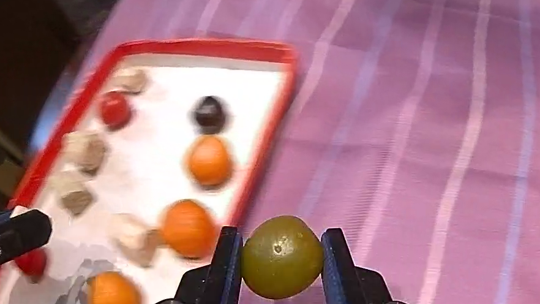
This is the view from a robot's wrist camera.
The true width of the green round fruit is 0.03 m.
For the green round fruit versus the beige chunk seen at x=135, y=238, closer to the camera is the green round fruit.
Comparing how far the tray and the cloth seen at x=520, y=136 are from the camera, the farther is the tray.
